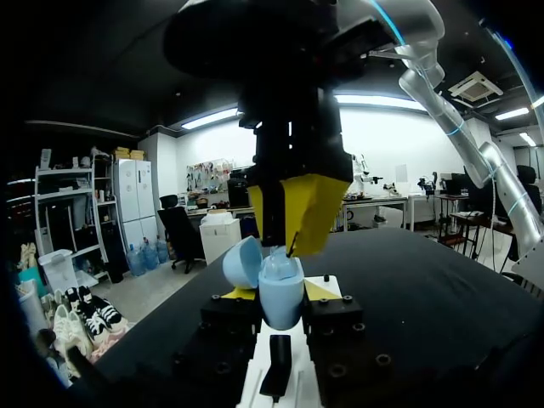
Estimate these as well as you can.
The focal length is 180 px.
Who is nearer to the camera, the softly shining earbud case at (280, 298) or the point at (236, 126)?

the softly shining earbud case at (280, 298)

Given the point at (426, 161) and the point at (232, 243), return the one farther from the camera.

the point at (426, 161)

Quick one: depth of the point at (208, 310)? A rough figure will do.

6 centimetres

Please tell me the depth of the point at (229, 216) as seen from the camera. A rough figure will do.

228 centimetres

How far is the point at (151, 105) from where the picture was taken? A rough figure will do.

252 centimetres

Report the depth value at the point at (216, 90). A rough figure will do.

262 centimetres

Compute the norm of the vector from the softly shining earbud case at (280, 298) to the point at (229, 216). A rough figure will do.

232 centimetres

